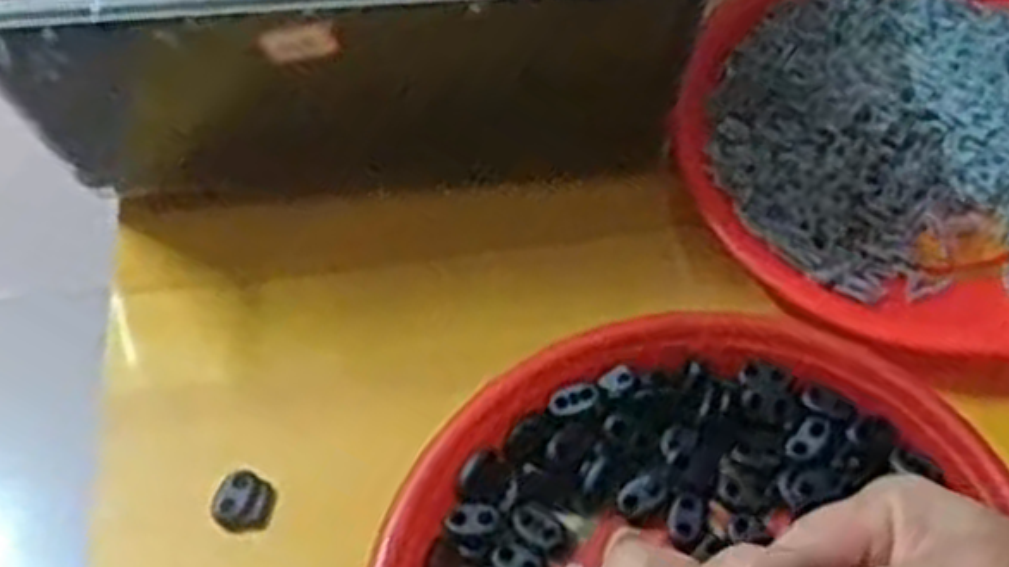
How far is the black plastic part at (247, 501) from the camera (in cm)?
49.6
